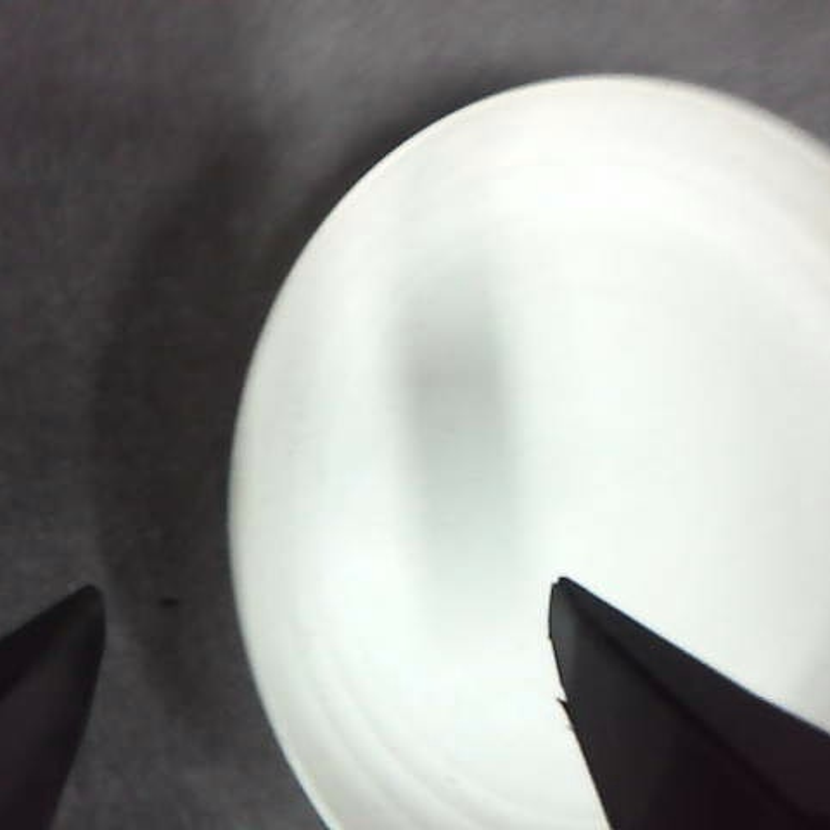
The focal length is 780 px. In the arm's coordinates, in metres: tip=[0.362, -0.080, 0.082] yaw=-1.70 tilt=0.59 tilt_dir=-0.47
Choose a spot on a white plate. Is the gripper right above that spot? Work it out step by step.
White plate: at (568, 344)
Going straight down, the gripper lands at: (290, 595)
Gap right in the image: about 0.074 m
Gap up in the image: about 0.062 m
Image right, in the arm's axes = (cos(yaw), sin(yaw)) = (cos(-1.70), sin(-1.70)) = (-0.129, -0.992)
Image up, in the arm's axes = (-sin(yaw), cos(yaw)) = (0.992, -0.129)
Move = gap right * image right + gap up * image up = 0.074 * (-0.129, -0.992) + 0.062 * (0.992, -0.129) = (0.052, -0.081) m
Goal = tip + move = (0.362, -0.080) + (0.052, -0.081) = (0.414, -0.161) m
Distance to move = sqrt(0.052^2 + (-0.081)^2) = 0.096 m
Lined up (within 0.02 m)? 0.096 >= 0.02, so no
